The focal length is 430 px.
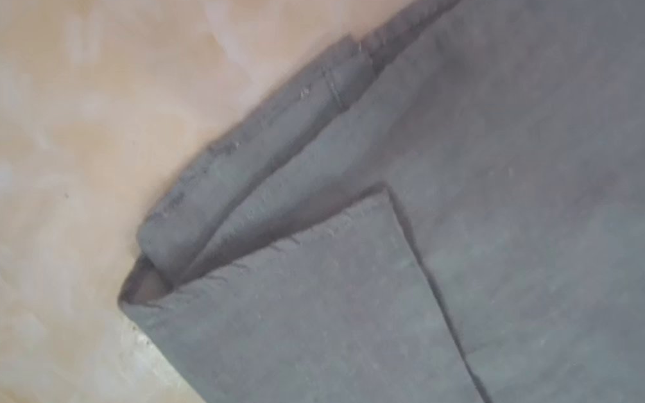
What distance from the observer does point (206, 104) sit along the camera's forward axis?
0.158 m

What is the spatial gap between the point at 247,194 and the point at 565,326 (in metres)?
0.131

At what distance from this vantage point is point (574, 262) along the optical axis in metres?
0.160

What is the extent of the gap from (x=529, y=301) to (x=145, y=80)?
0.532ft

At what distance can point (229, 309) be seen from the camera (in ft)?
0.534

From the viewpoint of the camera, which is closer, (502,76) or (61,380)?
(502,76)

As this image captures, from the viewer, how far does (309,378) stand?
0.549 ft

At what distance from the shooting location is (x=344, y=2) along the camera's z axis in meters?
0.152

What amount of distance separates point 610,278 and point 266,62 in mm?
149

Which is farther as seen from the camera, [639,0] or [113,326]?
[113,326]

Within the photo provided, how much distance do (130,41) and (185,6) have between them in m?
0.023

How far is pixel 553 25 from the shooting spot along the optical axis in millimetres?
150

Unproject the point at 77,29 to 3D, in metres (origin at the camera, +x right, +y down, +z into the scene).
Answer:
(-0.087, -0.057, 0.156)

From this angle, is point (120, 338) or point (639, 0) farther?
point (120, 338)

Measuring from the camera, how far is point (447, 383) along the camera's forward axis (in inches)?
6.63

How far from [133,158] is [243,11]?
64 millimetres

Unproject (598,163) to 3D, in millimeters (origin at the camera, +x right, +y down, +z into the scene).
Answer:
(100, -13, 156)

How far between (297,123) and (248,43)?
3.1 centimetres

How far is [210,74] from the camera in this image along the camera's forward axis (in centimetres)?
15.7

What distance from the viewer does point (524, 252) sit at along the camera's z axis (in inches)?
6.32

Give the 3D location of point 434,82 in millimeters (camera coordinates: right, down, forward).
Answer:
(39, -39, 154)
